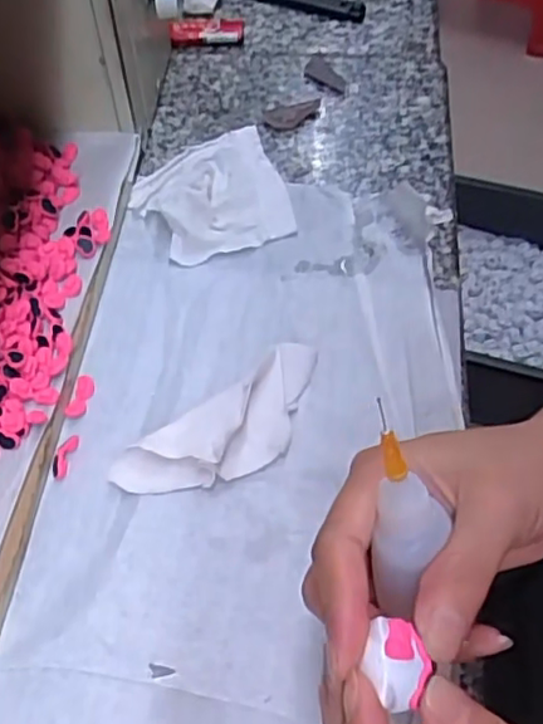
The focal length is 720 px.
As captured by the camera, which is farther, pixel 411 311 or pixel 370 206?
pixel 370 206

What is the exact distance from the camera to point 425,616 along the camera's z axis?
20.5 centimetres

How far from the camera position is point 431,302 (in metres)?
0.41

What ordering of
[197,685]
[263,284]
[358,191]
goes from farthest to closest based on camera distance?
[358,191] > [263,284] > [197,685]

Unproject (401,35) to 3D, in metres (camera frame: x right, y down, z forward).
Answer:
(0.092, -0.232, 0.551)

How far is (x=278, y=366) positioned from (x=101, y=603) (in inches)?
5.74

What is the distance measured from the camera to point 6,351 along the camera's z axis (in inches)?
14.01

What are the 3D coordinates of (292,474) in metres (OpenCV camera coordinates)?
(0.010, 0.054, 0.344)

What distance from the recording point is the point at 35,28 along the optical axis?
1.360ft

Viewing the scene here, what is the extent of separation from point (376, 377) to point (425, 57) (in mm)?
274

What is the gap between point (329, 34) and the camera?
54.9 cm

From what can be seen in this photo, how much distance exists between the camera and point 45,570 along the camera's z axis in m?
0.31

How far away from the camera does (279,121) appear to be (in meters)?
0.48

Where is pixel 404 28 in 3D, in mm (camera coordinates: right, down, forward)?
(94, -240, 556)

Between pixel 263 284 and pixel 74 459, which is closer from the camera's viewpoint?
pixel 74 459

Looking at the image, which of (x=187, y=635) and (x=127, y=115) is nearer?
(x=187, y=635)

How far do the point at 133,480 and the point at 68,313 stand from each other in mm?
102

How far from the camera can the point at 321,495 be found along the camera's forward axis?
0.34 m

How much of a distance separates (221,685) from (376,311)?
20.9 centimetres

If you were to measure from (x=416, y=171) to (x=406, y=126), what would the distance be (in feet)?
0.13

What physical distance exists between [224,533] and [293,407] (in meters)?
0.07

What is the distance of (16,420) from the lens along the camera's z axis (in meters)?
0.34

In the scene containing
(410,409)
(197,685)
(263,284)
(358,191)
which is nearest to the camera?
(197,685)
